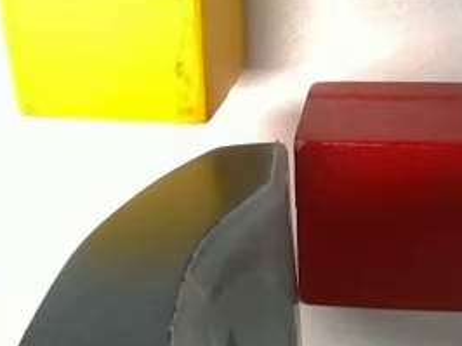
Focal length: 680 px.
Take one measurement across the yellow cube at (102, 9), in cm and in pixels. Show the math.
Physical size: about 5.2 cm
Edge pixels: (0, 9), (244, 9)
Size in pixels = 244 - 0 = 244 px
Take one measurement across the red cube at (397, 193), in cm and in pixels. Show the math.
Physical size: about 5.4 cm
Edge pixels: (397, 82), (397, 310)
Size in pixels = 310 - 82 = 228 px
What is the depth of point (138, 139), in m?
0.183
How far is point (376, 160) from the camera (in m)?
0.134
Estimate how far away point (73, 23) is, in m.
0.129
